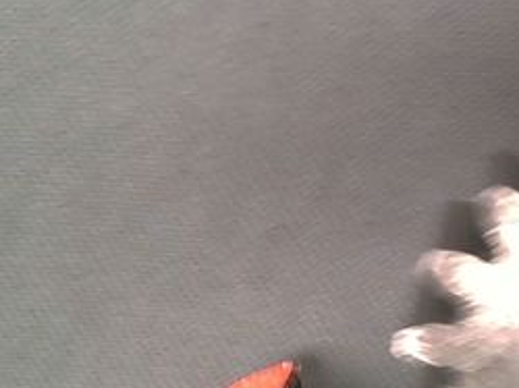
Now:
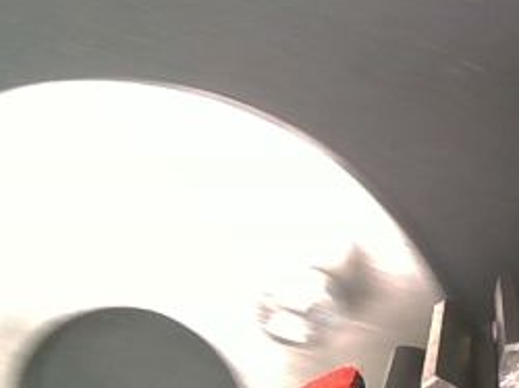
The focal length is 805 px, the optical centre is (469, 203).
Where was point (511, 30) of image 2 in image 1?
out of view
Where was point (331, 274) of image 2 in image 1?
out of view
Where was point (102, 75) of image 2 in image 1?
out of view
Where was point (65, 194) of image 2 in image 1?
out of view
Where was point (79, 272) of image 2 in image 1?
out of view
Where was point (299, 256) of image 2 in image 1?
out of view
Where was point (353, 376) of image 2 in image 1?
on the gripper
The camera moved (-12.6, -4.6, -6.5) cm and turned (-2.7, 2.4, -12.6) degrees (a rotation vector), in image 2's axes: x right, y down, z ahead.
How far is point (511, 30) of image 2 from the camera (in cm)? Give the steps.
Match in image 1: out of view, so can't triangulate
Depth by eye ≈ 15.2 cm
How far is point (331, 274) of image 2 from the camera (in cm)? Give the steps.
Match in image 1: out of view, so can't triangulate
Depth by eye ≈ 15.7 cm
